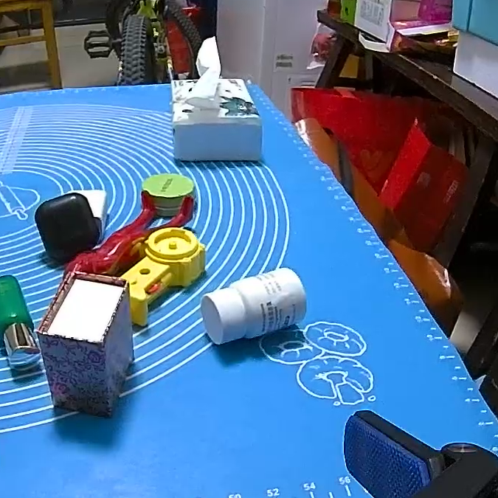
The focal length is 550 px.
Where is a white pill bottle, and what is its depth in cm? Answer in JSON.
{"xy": [253, 306], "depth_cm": 33.7}
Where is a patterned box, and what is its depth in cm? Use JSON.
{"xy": [87, 347], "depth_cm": 27.6}
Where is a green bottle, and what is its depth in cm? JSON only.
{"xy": [9, 310], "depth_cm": 34.6}
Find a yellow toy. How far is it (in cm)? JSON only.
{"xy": [168, 265], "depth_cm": 39.1}
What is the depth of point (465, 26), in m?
0.799
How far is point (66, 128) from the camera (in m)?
0.652
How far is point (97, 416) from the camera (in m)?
0.307
